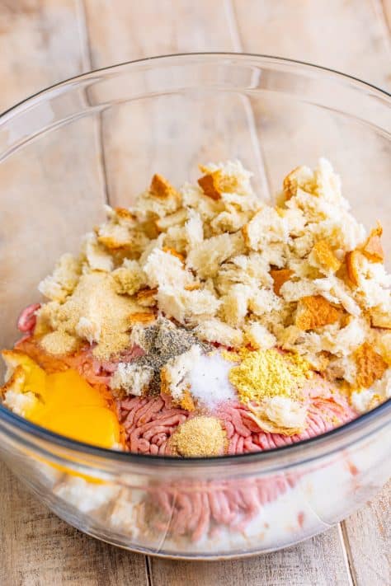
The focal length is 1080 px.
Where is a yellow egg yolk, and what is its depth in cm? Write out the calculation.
Location: (69, 405)
Edge pixels: (18, 362), (120, 441)
Size in pixels = sqrt((120 - 18)^2 + (441 - 362)^2) = 129 px
Actual size ≈ 6.7 cm
Distance = focal length * actual size / size in pixels = 1080 * 6.7 / 129 = 56.1 cm
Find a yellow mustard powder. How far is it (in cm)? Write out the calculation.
Location: (268, 375)
Edge pixels: (229, 378), (311, 371)
Size in pixels = sqrt((311 - 229)^2 + (378 - 371)^2) = 82 px
Actual size ≈ 4.2 cm
Distance = focal length * actual size / size in pixels = 1080 * 4.2 / 82 = 55.3 cm
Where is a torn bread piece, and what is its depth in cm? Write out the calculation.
Location: (316, 312)
Edge pixels: (296, 315), (341, 310)
Size in pixels = sqrt((341 - 296)^2 + (315 - 310)^2) = 45 px
Actual size ≈ 2.4 cm
Distance = focal length * actual size / size in pixels = 1080 * 2.4 / 45 = 57.6 cm
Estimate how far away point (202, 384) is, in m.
0.546
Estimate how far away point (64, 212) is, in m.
0.690
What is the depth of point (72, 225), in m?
0.689
